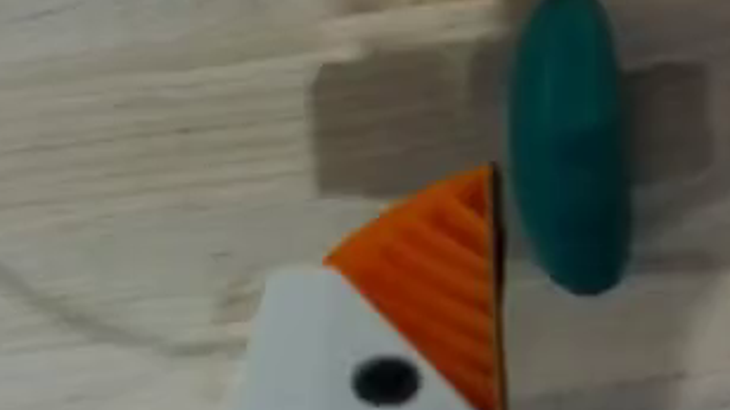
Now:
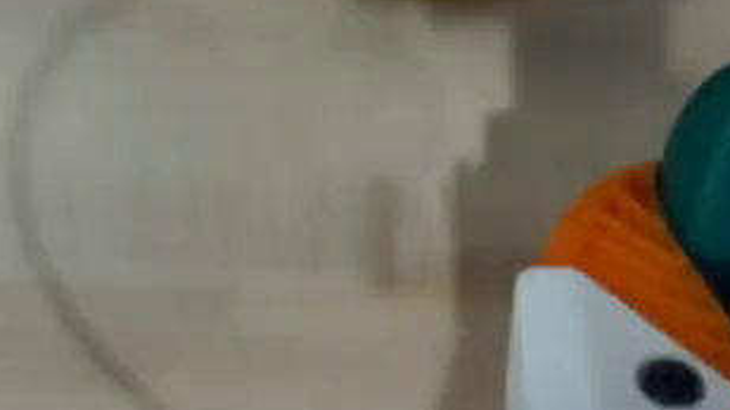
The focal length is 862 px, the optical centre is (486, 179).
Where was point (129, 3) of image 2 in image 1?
out of view
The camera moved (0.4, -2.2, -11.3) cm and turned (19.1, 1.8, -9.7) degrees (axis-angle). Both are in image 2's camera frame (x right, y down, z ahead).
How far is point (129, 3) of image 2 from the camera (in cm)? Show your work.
Same point in image 1: out of view, so can't triangulate
Depth by eye ≈ 32.8 cm
